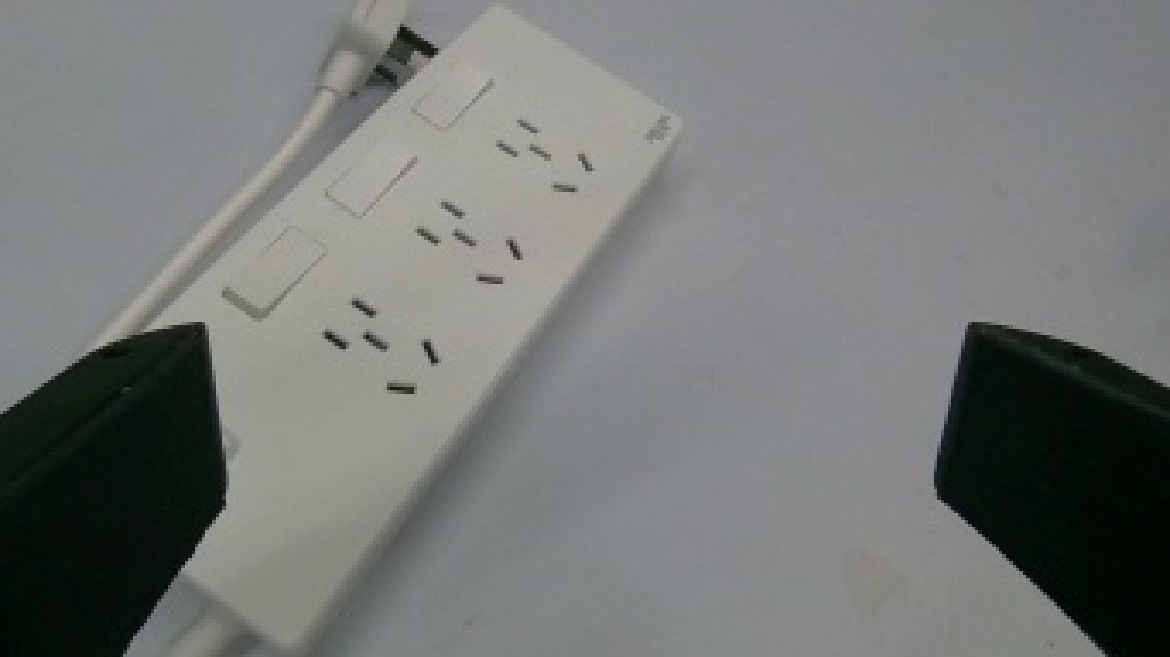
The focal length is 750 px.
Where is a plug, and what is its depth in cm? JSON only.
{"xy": [371, 25], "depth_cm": 24.4}
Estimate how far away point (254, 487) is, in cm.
18.7
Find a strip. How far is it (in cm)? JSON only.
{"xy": [439, 282], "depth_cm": 22.0}
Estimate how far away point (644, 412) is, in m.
0.240
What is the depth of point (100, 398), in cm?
7.3
